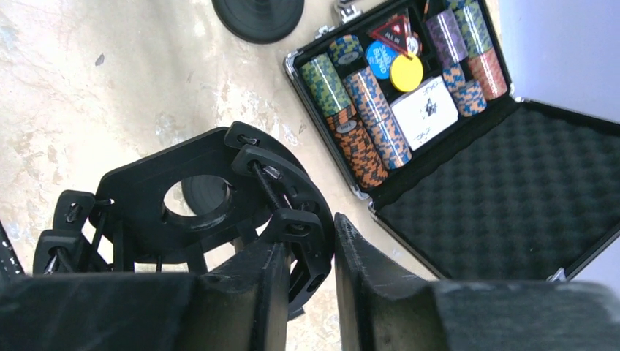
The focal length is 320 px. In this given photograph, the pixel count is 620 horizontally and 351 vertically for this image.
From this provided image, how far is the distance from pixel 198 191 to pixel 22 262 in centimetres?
19.9

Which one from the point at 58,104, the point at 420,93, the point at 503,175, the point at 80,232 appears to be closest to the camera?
the point at 80,232

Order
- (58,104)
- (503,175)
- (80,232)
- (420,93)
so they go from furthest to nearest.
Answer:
(420,93)
(503,175)
(58,104)
(80,232)

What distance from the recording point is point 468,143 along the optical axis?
0.459 m

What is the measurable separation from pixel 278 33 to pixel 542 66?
0.403 metres

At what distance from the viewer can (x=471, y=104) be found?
449mm

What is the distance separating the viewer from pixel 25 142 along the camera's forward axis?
329 millimetres

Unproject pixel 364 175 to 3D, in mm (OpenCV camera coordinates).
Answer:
(63, -6, 413)

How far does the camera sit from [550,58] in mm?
466

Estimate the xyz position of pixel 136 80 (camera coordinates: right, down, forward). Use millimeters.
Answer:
(-201, -112, 353)

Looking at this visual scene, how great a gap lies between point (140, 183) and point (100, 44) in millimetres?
302

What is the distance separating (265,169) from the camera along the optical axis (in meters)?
0.124

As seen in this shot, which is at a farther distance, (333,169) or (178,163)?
(333,169)

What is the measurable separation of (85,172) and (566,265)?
50.6cm

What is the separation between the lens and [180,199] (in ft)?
1.268

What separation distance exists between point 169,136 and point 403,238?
0.984ft

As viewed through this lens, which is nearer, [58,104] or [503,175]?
[58,104]

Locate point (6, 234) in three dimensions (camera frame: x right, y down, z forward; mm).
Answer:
(-330, 58, 336)

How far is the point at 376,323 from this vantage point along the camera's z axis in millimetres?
54

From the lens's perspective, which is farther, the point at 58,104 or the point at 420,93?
the point at 420,93

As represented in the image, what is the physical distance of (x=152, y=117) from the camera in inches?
14.29

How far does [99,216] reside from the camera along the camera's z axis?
12.3 cm

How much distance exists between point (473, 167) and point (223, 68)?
0.349 meters
